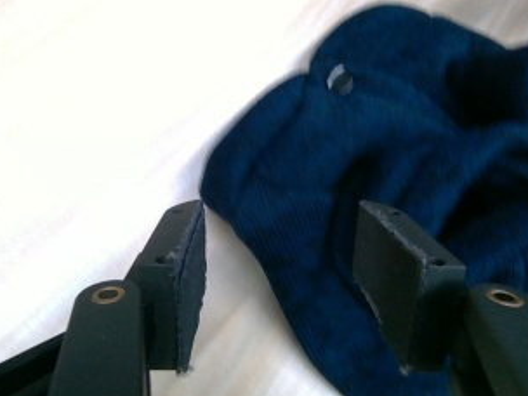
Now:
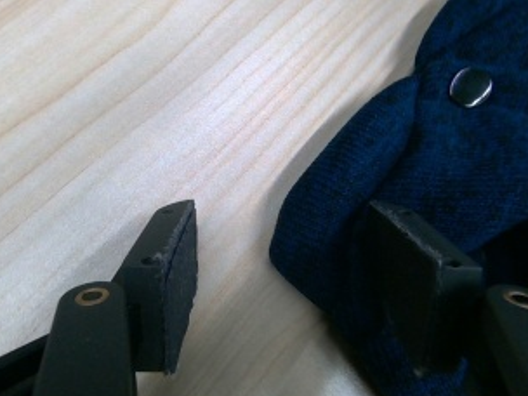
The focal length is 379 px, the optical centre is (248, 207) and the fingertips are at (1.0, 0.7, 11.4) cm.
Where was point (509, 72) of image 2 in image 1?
[366, 72]
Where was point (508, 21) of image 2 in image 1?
[366, 39]
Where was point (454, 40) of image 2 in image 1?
[333, 50]
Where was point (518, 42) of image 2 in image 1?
[372, 53]
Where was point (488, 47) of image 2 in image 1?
[353, 54]
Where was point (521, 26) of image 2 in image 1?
[375, 43]
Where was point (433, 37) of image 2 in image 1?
[322, 49]
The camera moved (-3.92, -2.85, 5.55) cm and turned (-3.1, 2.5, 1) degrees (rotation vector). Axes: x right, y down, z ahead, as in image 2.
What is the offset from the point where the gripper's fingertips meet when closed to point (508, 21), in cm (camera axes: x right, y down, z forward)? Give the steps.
In image 1: (366, 39)
Lens distortion: small
Without the rotation = (366, 39) rotated by (3.1, -2.5, -1) degrees = (348, 14)
Disparity in x = 348 - 508 = -160 px
Pixels from centre = 348 - 248 = 100 px
Depth = (focal length * move right - pixels from centre * move ahead) / disparity = (379 * (-3.92) - 100 * 5.55) / (-160) = (-1485.68 - 555) / (-160) = -2040.68 / (-160) = 12.8 cm
Right of the camera = (x - centre x) * depth / focal length = (508 - 248) * 12.8 / 379 = 8.8 cm
Down from the camera = (y - centre y) * depth / focal length = (21 - 207) * 12.8 / 379 = -6.3 cm
From the fingertips = (right, down, depth) - fingertips = (8.8, -6.3, 12.8) - (1.0, 0.7, 11.4) = (7.8, -7.0, 1.4) cm
Between the fingers? no
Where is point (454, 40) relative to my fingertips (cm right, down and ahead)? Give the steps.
In image 1: (333, 50)
Lens distortion: small
Without the rotation = (333, 50) rotated by (3.1, -2.5, -1) degrees = (315, 26)
Disparity in x = 315 - 454 = -139 px
Pixels from centre = 315 - 248 = 67 px
Depth = (focal length * move right - pixels from centre * move ahead) / disparity = (379 * (-3.92) - 67 * 5.55) / (-139) = (-1485.68 - 371.85) / (-139) = -1857.53 / (-139) = 13.4 cm
Right of the camera ≈ 7.4 cm
Down from the camera ≈ -6.0 cm
From the fingertips = (right, down, depth) - fingertips = (7.4, -6.0, 13.4) - (1.0, 0.7, 11.4) = (6.4, -6.7, 2.0) cm
Between the fingers? no
